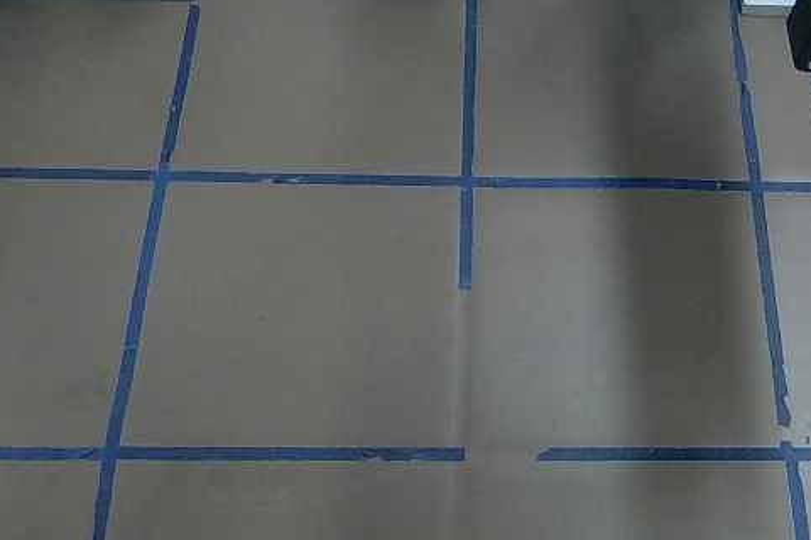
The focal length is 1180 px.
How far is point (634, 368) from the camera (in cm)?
89.5
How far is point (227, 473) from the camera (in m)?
0.836
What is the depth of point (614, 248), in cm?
94.5
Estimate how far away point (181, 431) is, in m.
0.852
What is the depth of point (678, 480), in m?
0.855
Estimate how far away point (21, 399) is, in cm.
85.9
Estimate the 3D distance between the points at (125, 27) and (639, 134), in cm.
46.2
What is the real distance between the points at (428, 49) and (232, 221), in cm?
23.4
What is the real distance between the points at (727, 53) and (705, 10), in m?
0.054
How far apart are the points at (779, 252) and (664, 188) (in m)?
0.109
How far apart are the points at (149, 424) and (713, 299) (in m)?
0.436
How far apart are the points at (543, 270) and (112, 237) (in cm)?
34.2
